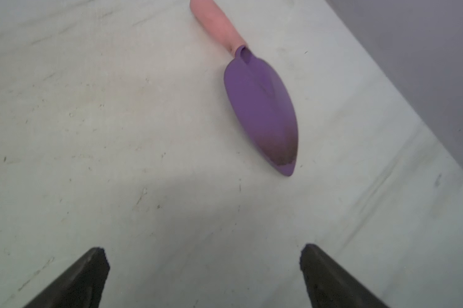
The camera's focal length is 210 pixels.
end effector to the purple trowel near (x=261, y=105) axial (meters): 0.106
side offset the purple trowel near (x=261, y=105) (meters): right 0.049
